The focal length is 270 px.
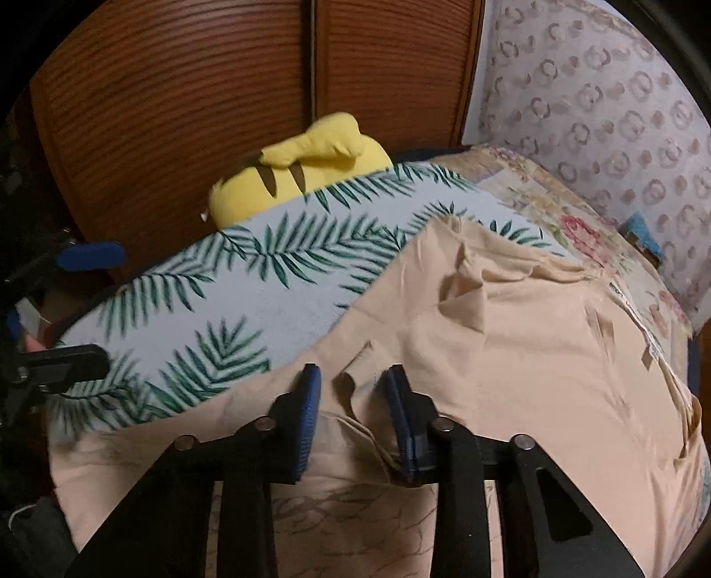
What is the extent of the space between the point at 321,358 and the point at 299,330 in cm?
2.3

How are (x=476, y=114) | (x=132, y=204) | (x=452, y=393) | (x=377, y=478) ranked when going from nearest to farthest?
(x=377, y=478), (x=452, y=393), (x=132, y=204), (x=476, y=114)

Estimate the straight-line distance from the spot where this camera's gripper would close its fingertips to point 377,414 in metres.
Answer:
0.020

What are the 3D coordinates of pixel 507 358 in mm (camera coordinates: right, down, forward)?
(88, 32, 140)

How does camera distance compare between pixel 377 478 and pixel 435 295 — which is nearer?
pixel 377 478

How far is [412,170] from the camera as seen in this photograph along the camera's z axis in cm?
27.8

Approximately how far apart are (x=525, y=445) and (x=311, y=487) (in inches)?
3.48

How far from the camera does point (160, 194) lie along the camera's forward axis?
20.62 inches

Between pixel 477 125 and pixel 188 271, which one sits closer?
pixel 188 271

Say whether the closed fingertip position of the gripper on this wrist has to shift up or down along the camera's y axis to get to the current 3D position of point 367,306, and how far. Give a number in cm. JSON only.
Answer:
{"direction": "up", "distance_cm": 3.4}

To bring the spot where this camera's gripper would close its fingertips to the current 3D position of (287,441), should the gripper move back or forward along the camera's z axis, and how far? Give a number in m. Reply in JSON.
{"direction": "back", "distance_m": 0.057}

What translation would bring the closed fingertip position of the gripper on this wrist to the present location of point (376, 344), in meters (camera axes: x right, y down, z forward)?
(0.010, -0.014, 0.016)

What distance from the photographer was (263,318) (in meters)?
0.156

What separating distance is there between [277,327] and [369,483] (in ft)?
0.316

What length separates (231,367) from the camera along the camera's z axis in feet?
0.445

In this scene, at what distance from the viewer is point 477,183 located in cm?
76.7

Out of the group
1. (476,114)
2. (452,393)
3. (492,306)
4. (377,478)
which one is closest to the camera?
(377,478)

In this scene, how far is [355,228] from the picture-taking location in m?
0.209

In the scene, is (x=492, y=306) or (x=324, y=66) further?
(x=324, y=66)

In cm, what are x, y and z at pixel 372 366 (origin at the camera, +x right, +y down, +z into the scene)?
(0.9, 3.2, 13.5)

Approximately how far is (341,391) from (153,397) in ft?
0.361

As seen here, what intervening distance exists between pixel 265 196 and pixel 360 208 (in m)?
0.288

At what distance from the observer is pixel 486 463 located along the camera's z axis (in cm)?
6.4

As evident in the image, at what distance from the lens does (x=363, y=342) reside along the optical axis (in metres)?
0.147

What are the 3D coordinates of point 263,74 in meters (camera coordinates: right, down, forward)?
(-0.227, -0.566, 0.478)

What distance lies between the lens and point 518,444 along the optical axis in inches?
2.52

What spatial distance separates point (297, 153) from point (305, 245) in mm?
367
